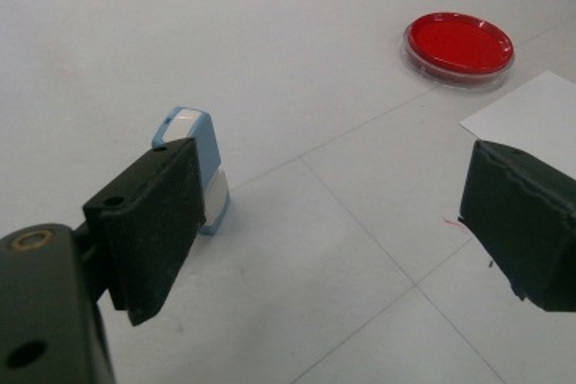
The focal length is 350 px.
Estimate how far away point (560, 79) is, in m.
0.255
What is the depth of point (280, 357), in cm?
13.6
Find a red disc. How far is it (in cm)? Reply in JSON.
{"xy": [458, 42], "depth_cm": 25.4}
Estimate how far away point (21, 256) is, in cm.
6.2
